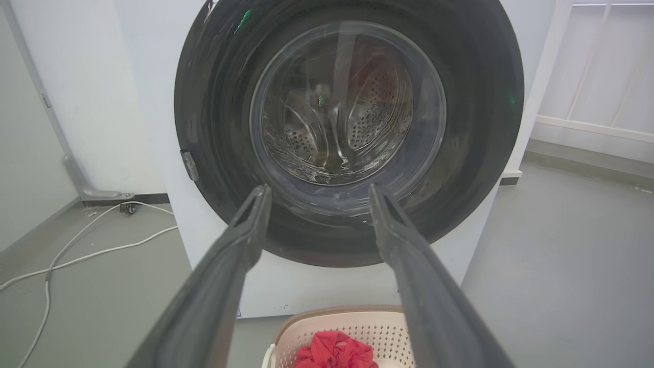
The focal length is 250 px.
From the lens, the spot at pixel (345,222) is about 45.1 centimeters away.
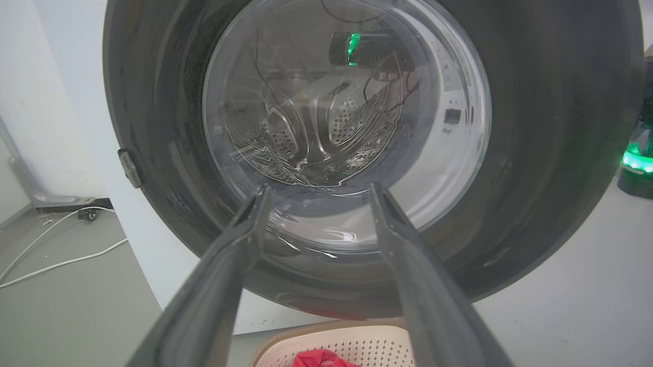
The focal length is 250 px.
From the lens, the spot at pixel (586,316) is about 58.6 centimeters away.
